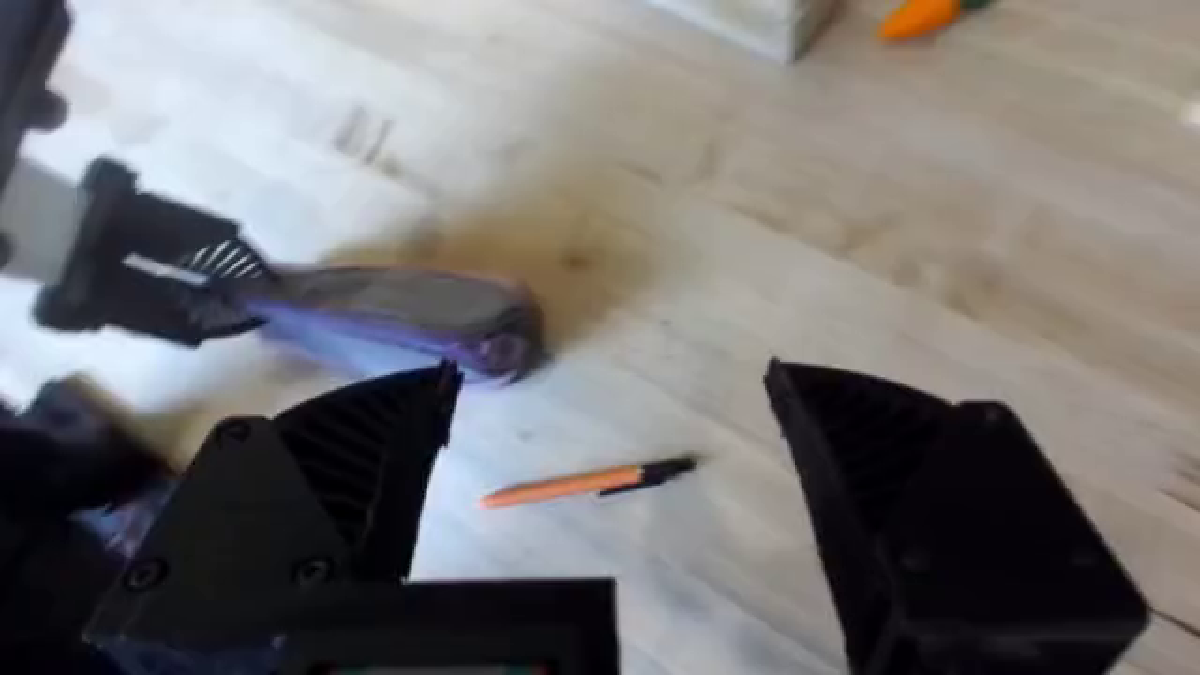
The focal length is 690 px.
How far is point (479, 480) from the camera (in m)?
0.469
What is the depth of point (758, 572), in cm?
41.7
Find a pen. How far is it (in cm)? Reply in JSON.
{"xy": [585, 486], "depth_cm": 44.8}
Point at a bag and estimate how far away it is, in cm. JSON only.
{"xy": [396, 312], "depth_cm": 41.3}
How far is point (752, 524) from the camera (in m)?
0.424
